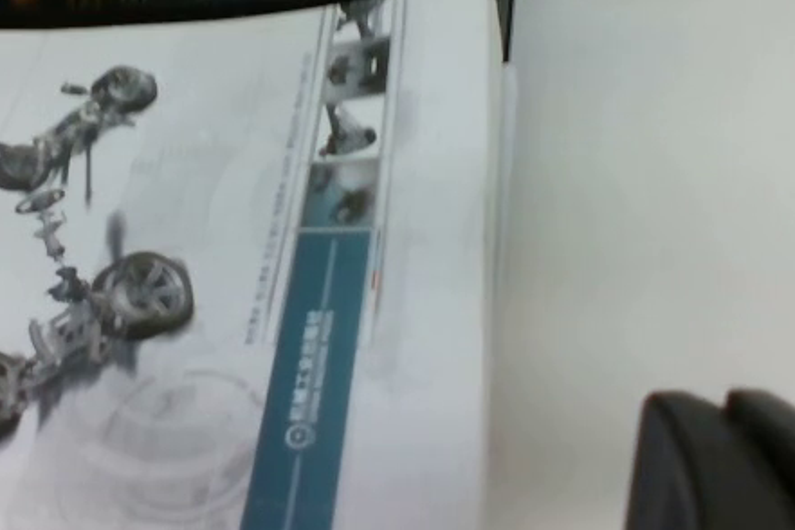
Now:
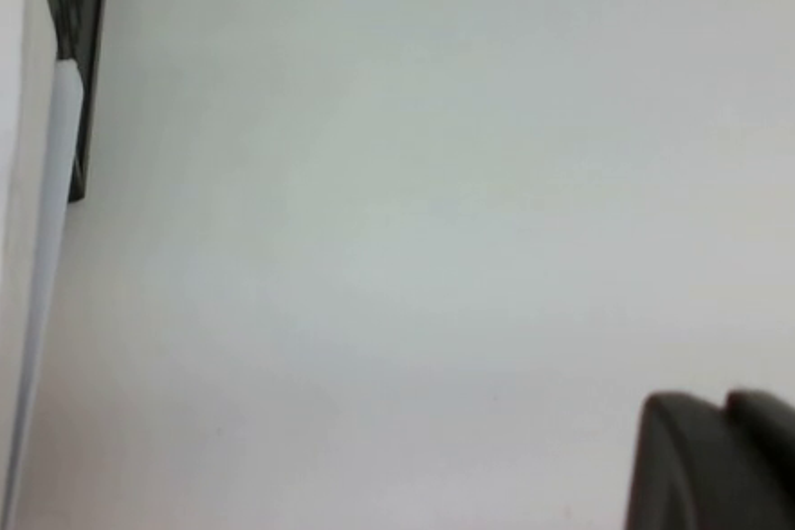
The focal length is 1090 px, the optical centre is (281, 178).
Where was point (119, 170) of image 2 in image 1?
[533, 142]
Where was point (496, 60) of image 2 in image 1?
out of view
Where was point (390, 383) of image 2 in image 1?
[789, 371]
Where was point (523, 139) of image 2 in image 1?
out of view
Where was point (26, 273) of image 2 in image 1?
[491, 271]
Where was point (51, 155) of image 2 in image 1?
[499, 157]
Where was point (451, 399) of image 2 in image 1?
out of view
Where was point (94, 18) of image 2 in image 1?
out of view
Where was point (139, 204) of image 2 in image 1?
[551, 176]
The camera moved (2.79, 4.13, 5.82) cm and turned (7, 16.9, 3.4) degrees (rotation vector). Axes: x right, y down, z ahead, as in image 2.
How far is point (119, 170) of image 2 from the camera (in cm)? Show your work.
Same point in image 1: (533, 142)
Lens distortion: small
Corrected for the turn = (533, 142) rotated by (-7, -16.9, -3.4) degrees = (209, 270)
Disparity in y = 270 - 170 = 100 px
Pixels from centre = 270 - 178 = 92 px
Depth = (focal length × move down - pixels from centre × move ahead) / disparity = (1090 × 4.13 - 92 × 5.82) / 100 = (4501.7 - 535.44) / 100 = 3966.26 / 100 = 39.7 cm
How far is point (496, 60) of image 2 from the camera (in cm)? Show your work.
Same point in image 1: out of view, so can't triangulate
Estimated depth ≈ 44.1 cm
